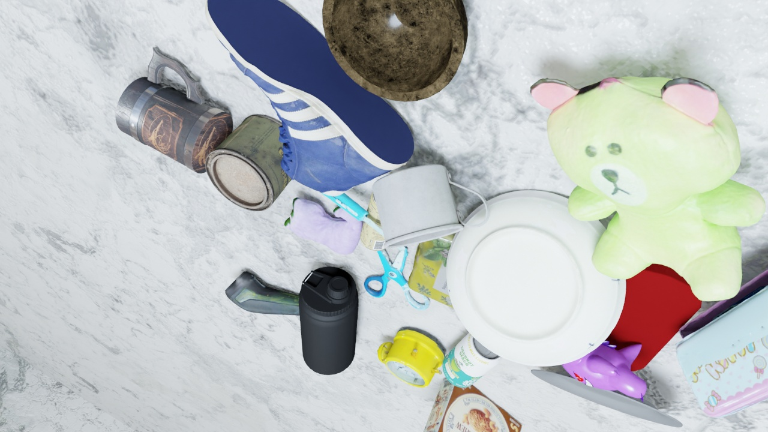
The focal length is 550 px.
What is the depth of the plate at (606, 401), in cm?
68.3
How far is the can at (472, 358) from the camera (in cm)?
76.2
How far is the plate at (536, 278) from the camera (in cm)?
55.2
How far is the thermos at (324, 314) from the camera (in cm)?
81.9
